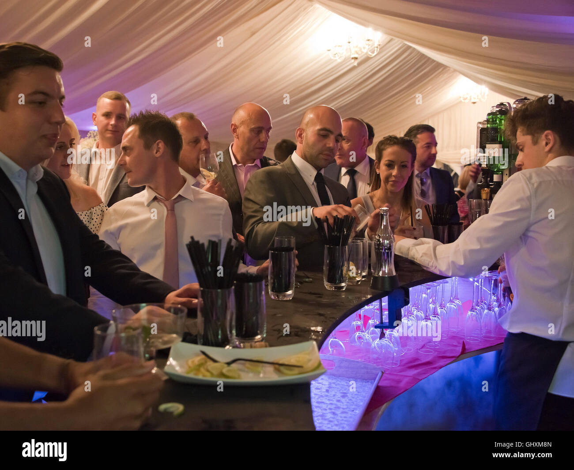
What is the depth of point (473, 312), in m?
3.20
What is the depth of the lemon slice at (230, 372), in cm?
140.2
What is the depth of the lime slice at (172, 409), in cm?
126.0
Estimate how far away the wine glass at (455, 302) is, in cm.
321.1
